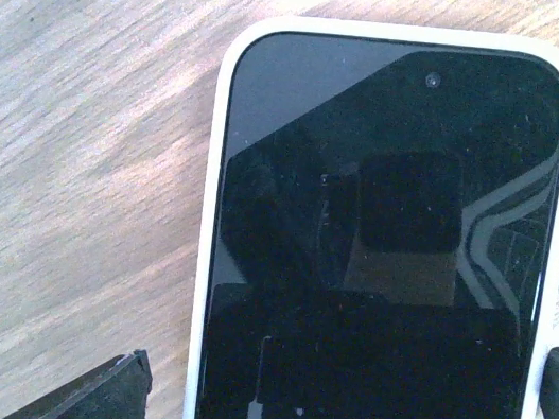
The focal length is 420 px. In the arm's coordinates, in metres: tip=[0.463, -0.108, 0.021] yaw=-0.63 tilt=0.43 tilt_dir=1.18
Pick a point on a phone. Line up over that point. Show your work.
Phone: pixel (392, 163)
Spot straight below the gripper: (341, 378)
Offset right in the image: about 0.013 m
Offset up in the image: about 0.049 m
Image right, in the arm's axes = (cos(yaw), sin(yaw)) = (cos(-0.63), sin(-0.63)) = (0.808, -0.589)
Image up, in the arm's axes = (-sin(yaw), cos(yaw)) = (0.589, 0.808)
Move = offset right * image right + offset up * image up = 0.013 * (0.808, -0.589) + 0.049 * (0.589, 0.808) = (0.039, 0.032) m
New position = tip + move = (0.463, -0.108) + (0.039, 0.032) = (0.502, -0.076) m
Length of the move = sqrt(0.039^2 + 0.032^2) = 0.050 m
Lined up before the move (within 0.02 m)? 0.050 >= 0.02, so no
